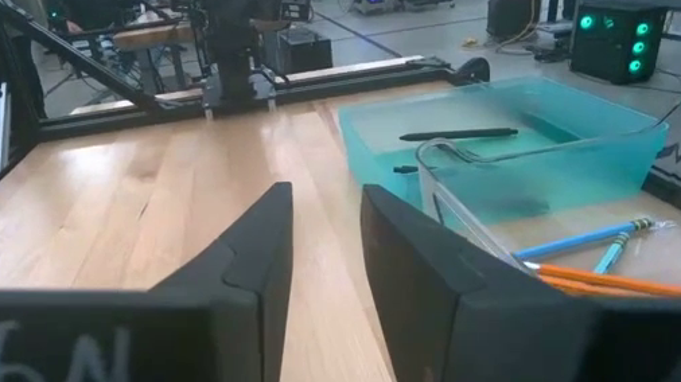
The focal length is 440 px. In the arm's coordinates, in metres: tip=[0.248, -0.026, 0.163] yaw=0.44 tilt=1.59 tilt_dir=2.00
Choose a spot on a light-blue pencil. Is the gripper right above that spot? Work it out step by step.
Light-blue pencil: pixel (614, 252)
Where the gripper would land: below the image
Gap right in the image ≈ 0.221 m
Gap up in the image ≈ 0.181 m
Image right, in the arm's axes = (cos(yaw), sin(yaw)) = (cos(0.44), sin(0.44)) = (0.905, 0.426)
Image up, in the arm's axes = (-sin(yaw), cos(yaw)) = (-0.426, 0.905)
Move = gap right * image right + gap up * image up = 0.221 * (0.905, 0.426) + 0.181 * (-0.426, 0.905) = (0.123, 0.258) m
Target = tip + move = (0.248, -0.026) + (0.123, 0.258) = (0.371, 0.232) m
Distance to move = sqrt(0.123^2 + 0.258^2) = 0.286 m
Lined up (within 0.02 m)? 0.286 >= 0.02, so no
